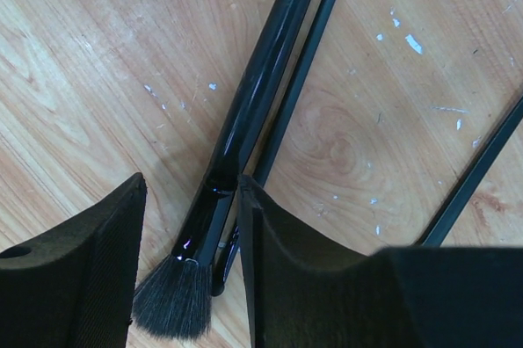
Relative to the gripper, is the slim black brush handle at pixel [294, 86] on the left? No
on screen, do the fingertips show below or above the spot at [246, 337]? The fingertips appear above the spot at [246, 337] in the picture.
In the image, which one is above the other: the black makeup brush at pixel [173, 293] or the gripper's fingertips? In the image, the gripper's fingertips are above the black makeup brush at pixel [173, 293].
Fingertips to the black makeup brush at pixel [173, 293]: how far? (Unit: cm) It's 5.7 centimetres.
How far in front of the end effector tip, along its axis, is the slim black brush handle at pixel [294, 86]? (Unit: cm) About 2.8 centimetres.
